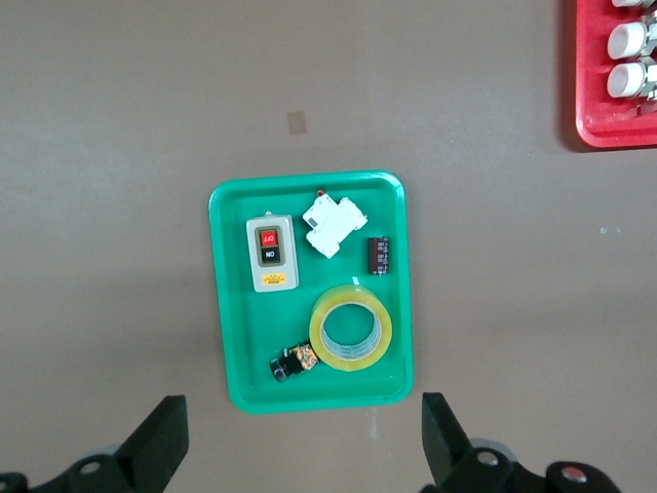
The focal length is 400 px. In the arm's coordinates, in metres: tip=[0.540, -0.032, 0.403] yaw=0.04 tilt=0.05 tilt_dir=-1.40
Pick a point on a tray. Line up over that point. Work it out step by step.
Tray: at (261, 323)
Where the gripper would land: (322, 254)
Offset right in the picture ~ -0.092 m
Offset up in the picture ~ -0.099 m
Picture right, in the arm's axes = (cos(yaw), sin(yaw)) = (cos(0.04), sin(0.04)) = (0.999, 0.040)
Picture up, in the arm's axes = (-sin(yaw), cos(yaw)) = (-0.040, 0.999)
Move = offset right * picture right + offset up * picture up = -0.092 * (0.999, 0.040) + (-0.099) * (-0.040, 0.999) = (-0.088, -0.103) m
Target = tip + move = (0.540, -0.032) + (-0.088, -0.103) = (0.452, -0.135) m
Distance to move = sqrt((-0.088)**2 + (-0.103)**2) = 0.135 m
Lined up before the move (within 0.02 m)? 0.135 >= 0.02, so no
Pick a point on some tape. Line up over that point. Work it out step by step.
Tape: at (343, 356)
Where the gripper would land: (322, 254)
Offset right in the picture ~ 0.026 m
Offset up in the picture ~ -0.136 m
Picture right, in the arm's axes = (cos(yaw), sin(yaw)) = (cos(0.04), sin(0.04)) = (0.999, 0.040)
Picture up, in the arm's axes = (-sin(yaw), cos(yaw)) = (-0.040, 0.999)
Move = offset right * picture right + offset up * picture up = 0.026 * (0.999, 0.040) + (-0.136) * (-0.040, 0.999) = (0.031, -0.135) m
Target = tip + move = (0.540, -0.032) + (0.031, -0.135) = (0.571, -0.167) m
Distance to move = sqrt(0.031**2 + (-0.135)**2) = 0.139 m
Lined up before the move (within 0.02 m)? 0.139 >= 0.02, so no
